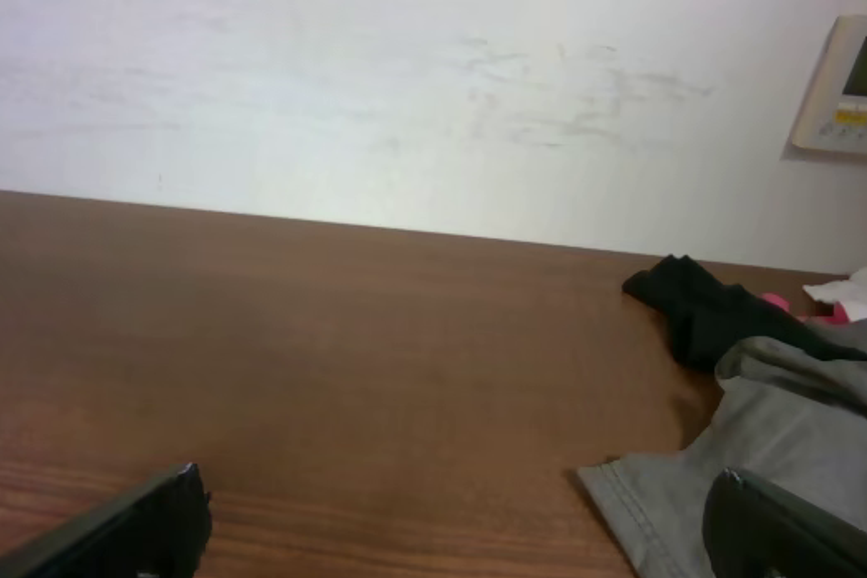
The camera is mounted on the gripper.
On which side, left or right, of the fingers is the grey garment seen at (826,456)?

right

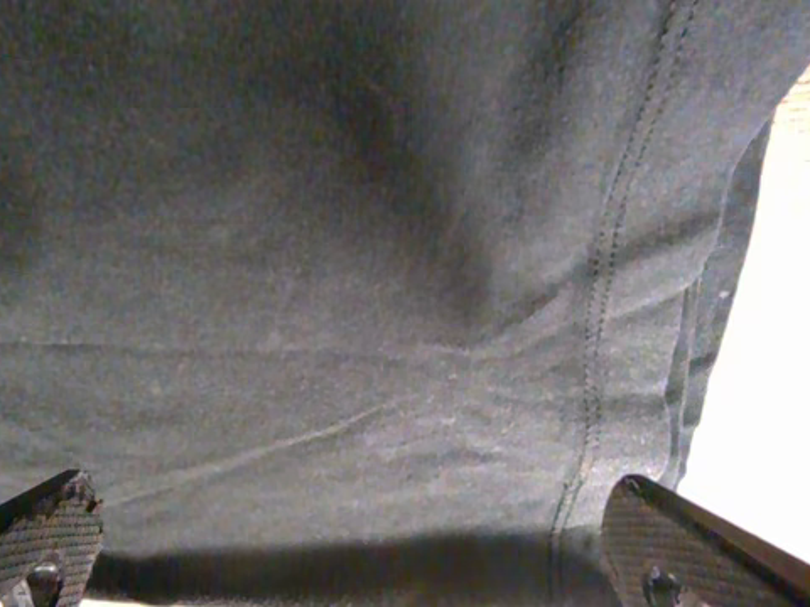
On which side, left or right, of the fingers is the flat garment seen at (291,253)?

left

